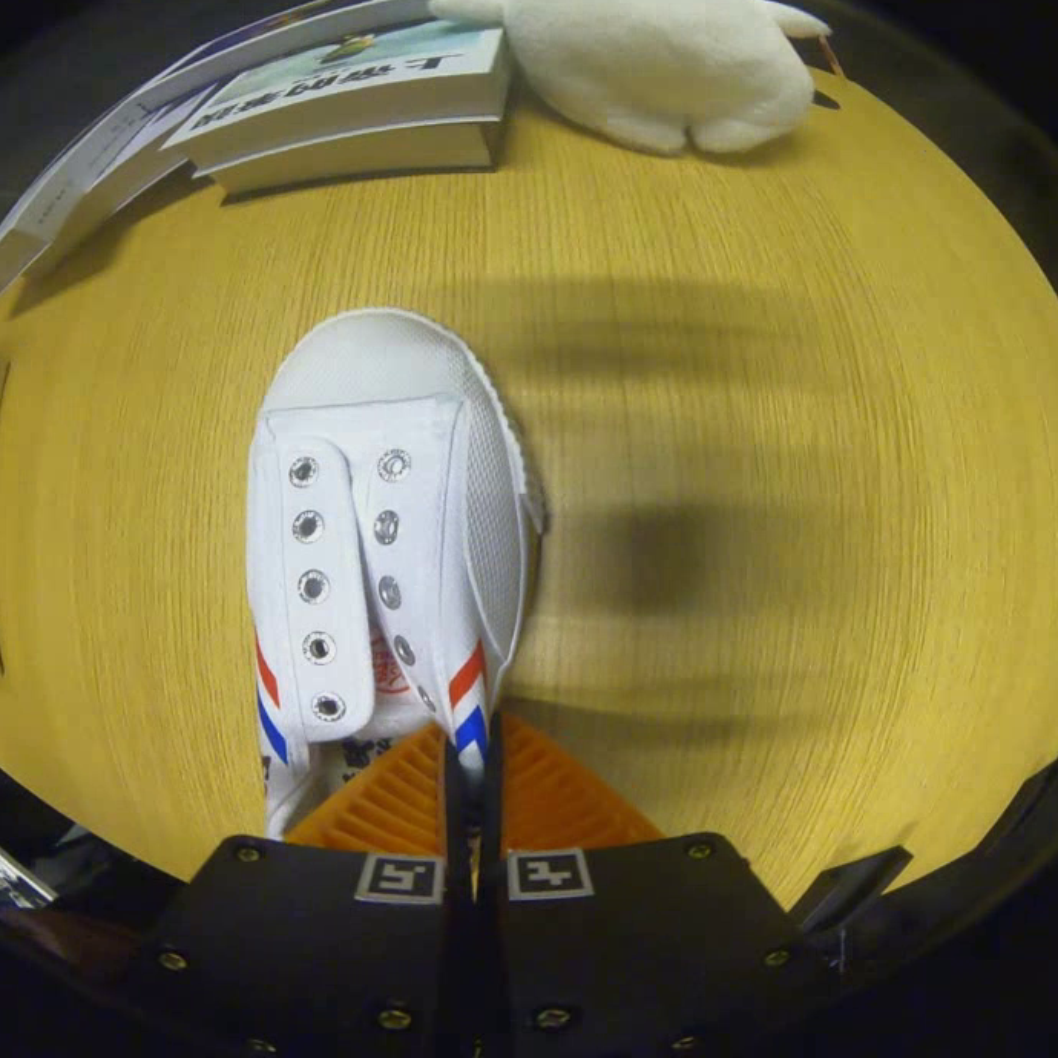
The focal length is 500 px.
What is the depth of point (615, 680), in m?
0.162
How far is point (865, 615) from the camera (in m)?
0.148
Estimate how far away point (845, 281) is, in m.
0.153
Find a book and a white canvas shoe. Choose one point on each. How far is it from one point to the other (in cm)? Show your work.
Book: pixel (327, 158), depth ≈ 17.1 cm
White canvas shoe: pixel (394, 503), depth ≈ 12.6 cm
Gap across the image ≈ 20.5 cm
Depth gap = 17.1 - 12.6 = 4.5 cm
Straight-line distance = √(gap across the image² + depth gap²) = √(20.5² + 4.5²) = 21.0 cm
